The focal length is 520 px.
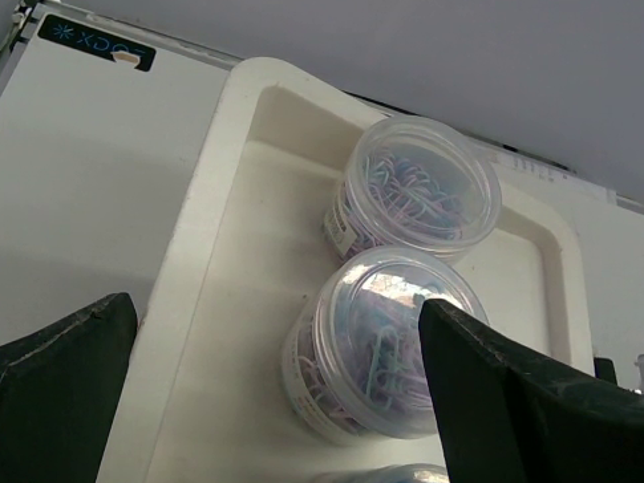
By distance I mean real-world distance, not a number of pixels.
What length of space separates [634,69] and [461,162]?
483 mm

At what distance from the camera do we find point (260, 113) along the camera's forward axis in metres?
0.218

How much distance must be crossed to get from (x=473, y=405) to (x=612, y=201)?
721 millimetres

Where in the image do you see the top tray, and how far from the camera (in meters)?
(213, 193), 0.178 meters

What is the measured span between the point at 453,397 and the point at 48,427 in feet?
0.284

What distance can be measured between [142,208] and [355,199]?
12.66 inches

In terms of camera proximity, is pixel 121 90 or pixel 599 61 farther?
pixel 599 61

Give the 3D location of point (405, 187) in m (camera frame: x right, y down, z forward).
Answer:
(0.031, -0.020, 0.200)

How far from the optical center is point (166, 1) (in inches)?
21.32

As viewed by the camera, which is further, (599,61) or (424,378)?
(599,61)

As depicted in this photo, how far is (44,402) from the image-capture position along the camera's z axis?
0.314 ft

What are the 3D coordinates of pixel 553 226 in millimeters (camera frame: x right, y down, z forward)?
(116, -8, 268)

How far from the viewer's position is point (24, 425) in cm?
8.9

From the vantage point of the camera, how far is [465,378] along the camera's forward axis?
11.2 cm

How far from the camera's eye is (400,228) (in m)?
0.188

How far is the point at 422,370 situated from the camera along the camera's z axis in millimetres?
159

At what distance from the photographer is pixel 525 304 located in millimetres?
255

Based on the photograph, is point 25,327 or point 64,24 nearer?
point 25,327
